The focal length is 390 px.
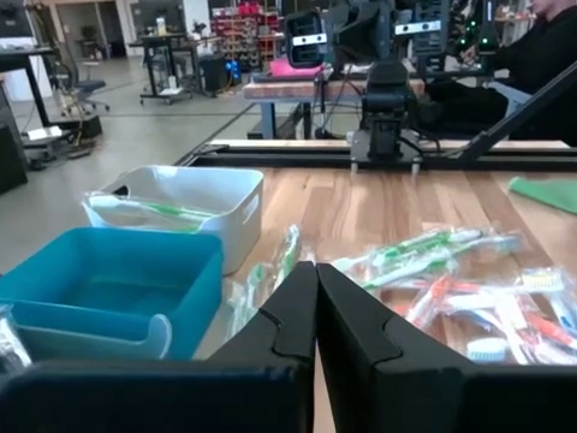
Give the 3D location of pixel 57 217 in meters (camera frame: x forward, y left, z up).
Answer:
(2.892, 1.754, -0.004)

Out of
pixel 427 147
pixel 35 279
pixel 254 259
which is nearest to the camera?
pixel 35 279

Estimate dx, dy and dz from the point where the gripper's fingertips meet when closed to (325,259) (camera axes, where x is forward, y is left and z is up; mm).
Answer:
(370, -37, -32)

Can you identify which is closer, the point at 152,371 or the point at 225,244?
the point at 152,371

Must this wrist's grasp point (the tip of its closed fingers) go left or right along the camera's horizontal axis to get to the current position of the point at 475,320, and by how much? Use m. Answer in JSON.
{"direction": "right", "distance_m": 0.162}

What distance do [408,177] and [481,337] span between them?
403mm

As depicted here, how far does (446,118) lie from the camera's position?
226.7 cm

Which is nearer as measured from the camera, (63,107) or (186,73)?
(63,107)

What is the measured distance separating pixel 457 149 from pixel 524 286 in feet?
1.414

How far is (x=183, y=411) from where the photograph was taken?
0.114 feet

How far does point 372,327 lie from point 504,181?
70.2cm

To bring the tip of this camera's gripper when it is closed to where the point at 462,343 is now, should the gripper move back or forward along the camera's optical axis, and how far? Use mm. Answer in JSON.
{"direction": "forward", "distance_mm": 234}

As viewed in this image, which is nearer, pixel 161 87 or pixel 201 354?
pixel 201 354

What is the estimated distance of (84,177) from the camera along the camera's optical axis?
3.633m

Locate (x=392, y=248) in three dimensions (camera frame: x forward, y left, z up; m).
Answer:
(0.426, -0.113, -0.035)

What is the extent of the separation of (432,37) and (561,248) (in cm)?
29.5

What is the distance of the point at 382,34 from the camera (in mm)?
438

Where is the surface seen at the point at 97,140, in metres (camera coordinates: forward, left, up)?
(4.824, 2.396, 0.959)

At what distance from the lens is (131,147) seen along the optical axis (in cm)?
444.2

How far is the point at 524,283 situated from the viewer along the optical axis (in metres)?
0.368

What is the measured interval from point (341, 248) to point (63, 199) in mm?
3345

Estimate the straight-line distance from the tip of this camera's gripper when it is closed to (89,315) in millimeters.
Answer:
264

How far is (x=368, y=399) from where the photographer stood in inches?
2.46

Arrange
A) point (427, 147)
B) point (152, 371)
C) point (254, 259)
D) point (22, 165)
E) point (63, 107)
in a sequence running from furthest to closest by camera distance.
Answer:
1. point (63, 107)
2. point (22, 165)
3. point (427, 147)
4. point (254, 259)
5. point (152, 371)

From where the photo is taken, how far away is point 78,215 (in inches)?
113.73

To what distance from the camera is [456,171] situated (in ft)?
2.368

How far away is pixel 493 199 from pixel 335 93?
47.98 inches
